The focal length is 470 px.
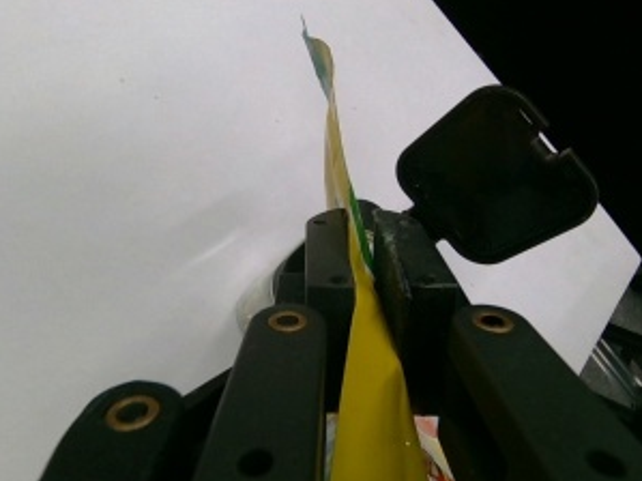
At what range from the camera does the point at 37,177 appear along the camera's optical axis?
0.249 metres

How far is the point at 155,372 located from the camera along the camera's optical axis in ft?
0.801

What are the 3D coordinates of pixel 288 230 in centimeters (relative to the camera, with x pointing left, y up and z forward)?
(2.1, 0.6, 30.5)

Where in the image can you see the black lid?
(497,172)

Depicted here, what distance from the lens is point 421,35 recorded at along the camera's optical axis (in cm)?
42.5

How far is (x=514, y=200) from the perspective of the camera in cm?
20.8

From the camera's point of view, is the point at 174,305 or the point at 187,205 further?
the point at 187,205

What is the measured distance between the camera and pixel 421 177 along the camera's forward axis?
0.228 m

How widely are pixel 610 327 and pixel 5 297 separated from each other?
1433 mm

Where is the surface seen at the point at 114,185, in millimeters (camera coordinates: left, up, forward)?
(119, 32, 266)

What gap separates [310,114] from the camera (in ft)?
1.122

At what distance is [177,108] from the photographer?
0.298m

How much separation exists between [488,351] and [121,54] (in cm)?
30.2

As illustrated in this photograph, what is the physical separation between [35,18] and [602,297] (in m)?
0.480

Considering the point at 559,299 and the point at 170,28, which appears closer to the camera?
the point at 170,28

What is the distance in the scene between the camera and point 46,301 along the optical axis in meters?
0.232

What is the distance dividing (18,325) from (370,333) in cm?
21.1

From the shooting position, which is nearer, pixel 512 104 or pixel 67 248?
pixel 512 104
